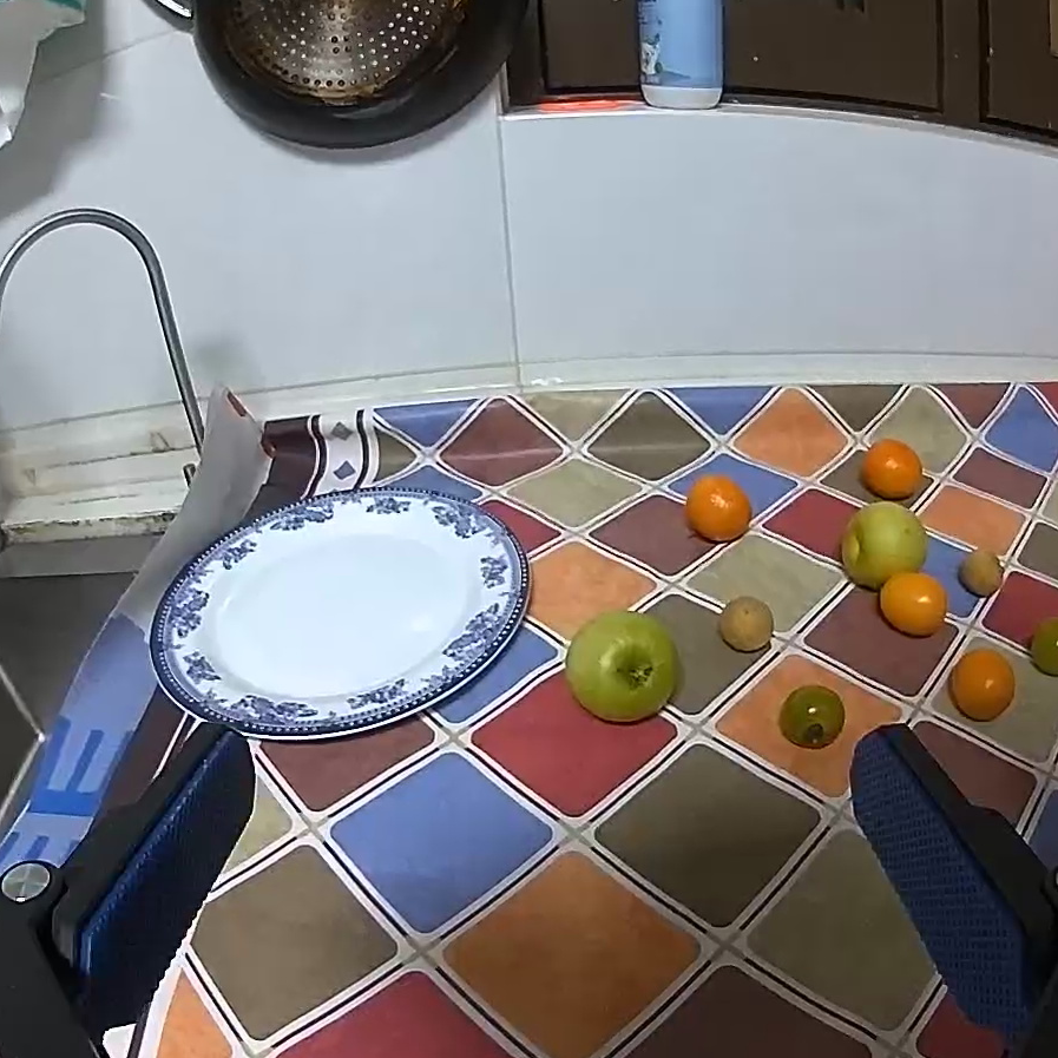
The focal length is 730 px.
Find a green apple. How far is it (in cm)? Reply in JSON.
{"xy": [623, 667], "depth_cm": 30.4}
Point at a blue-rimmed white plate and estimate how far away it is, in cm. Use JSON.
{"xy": [343, 611], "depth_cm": 39.8}
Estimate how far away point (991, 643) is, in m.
0.342
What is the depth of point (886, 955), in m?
0.211
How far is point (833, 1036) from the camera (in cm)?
18.8
